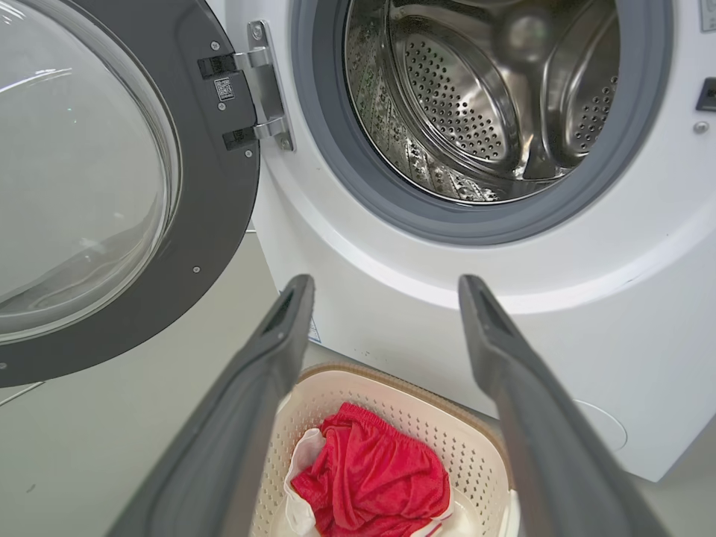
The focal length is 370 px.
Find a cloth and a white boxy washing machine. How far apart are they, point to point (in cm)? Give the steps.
Cloth: at (373, 487), depth ≈ 43.1 cm
White boxy washing machine: at (572, 120), depth ≈ 62.8 cm
Difference across the image ≈ 61.5 cm
Depth difference = 62.8 - 43.1 = 19.7 cm
Total distance = √(difference across the image² + depth difference²) = √(61.5² + 19.7²) = 64.6 cm
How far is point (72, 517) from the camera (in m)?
0.53
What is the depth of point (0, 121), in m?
0.29
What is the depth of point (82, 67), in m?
0.30
